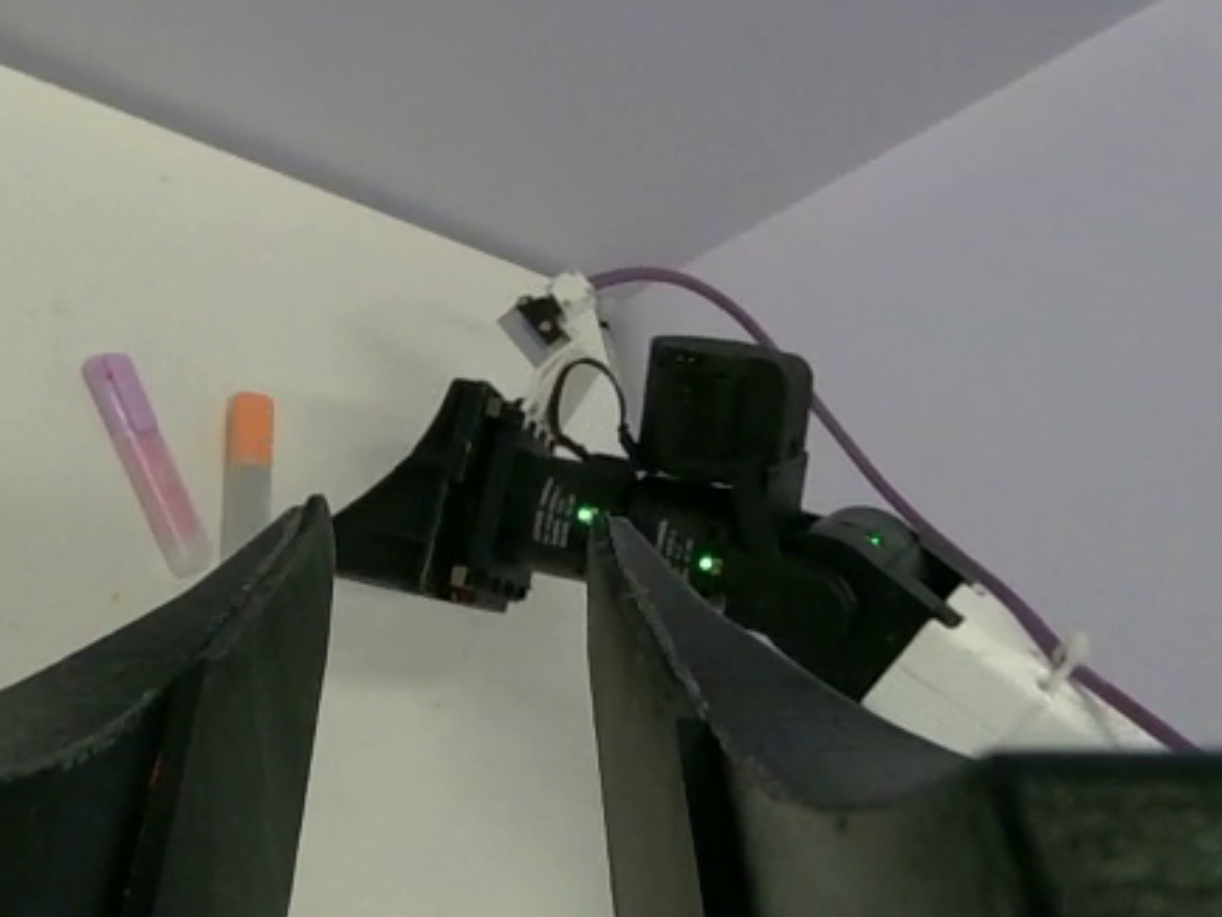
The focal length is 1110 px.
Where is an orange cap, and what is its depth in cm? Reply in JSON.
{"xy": [246, 413], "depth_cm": 61.4}
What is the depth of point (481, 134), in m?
0.76
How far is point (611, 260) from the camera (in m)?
0.97
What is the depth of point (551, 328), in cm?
54.6
